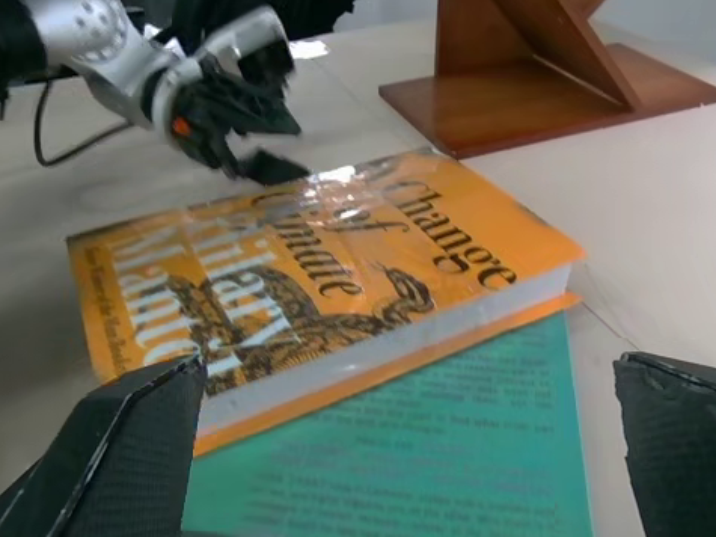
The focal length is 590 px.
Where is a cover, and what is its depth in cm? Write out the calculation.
Pixel: (353, 275)
Edges: (93, 355), (565, 236)
Size in pixels = √((565 − 93)² + (355 − 236)²) = 487 px
True size ≈ 22.5 cm
Depth = focal length × true size ÷ size in pixels = 590 × 22.5 ÷ 487 = 27.3 cm
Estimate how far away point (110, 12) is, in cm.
37.4
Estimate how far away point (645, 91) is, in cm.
52.9
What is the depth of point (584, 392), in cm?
28.5
